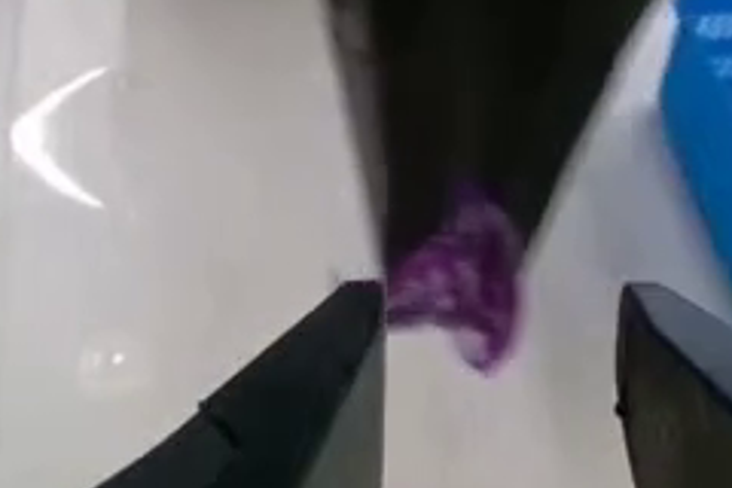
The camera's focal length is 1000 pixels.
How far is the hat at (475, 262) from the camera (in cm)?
12.1
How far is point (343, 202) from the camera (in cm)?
36.6
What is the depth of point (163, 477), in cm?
6.5
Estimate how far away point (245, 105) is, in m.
0.379
